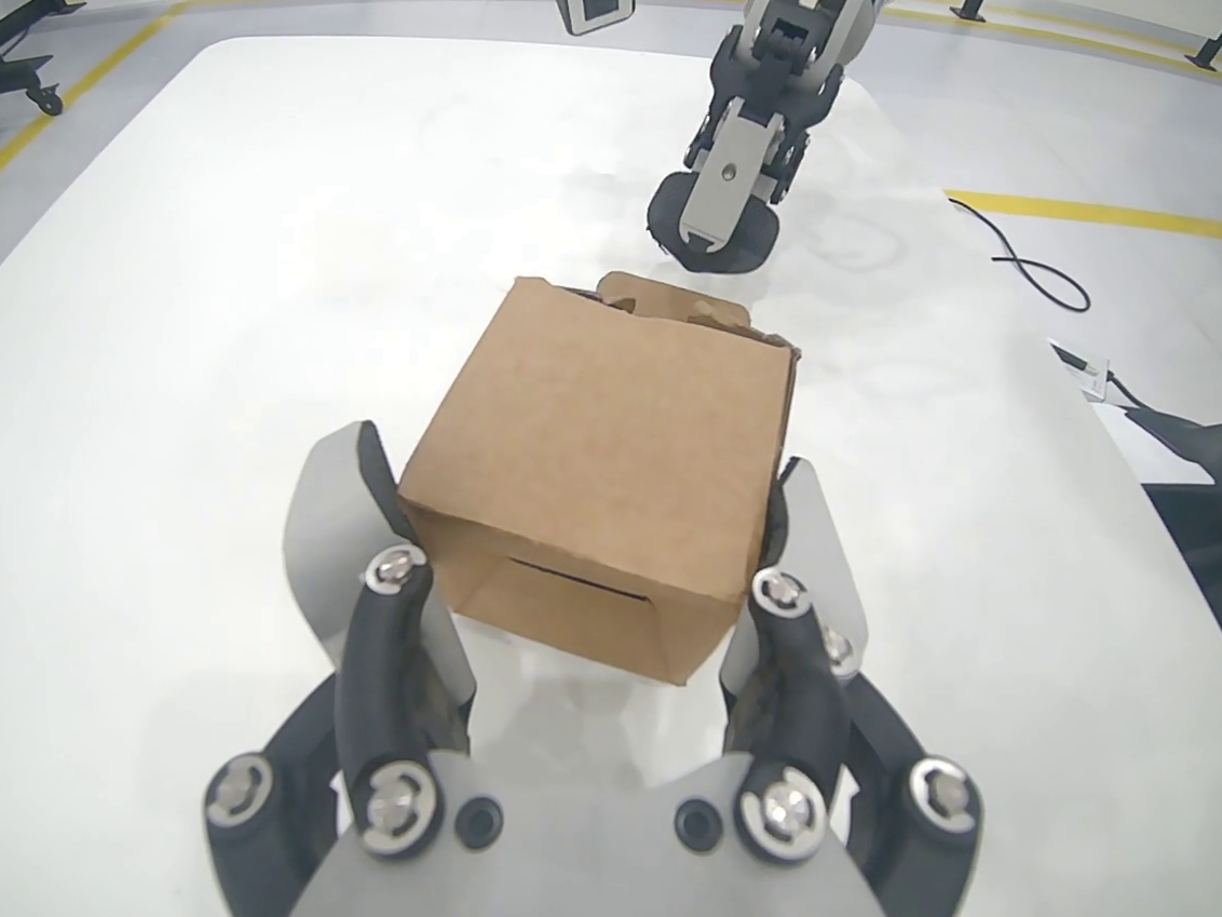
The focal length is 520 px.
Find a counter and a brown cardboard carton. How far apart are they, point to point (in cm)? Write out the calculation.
Counter: at (148, 311), depth ≈ 25.0 cm
Brown cardboard carton: at (599, 488), depth ≈ 11.5 cm
Difference in the image plane ≈ 24.1 cm
Depth difference = 25.0 − 11.5 = 13.5 cm
Straight-line distance = √(difference in the image plane² + depth difference²) = √(24.1² + 13.5²) = 27.6 cm
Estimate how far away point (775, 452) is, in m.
0.123
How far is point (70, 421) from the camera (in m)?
0.212
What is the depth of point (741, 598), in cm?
10.4
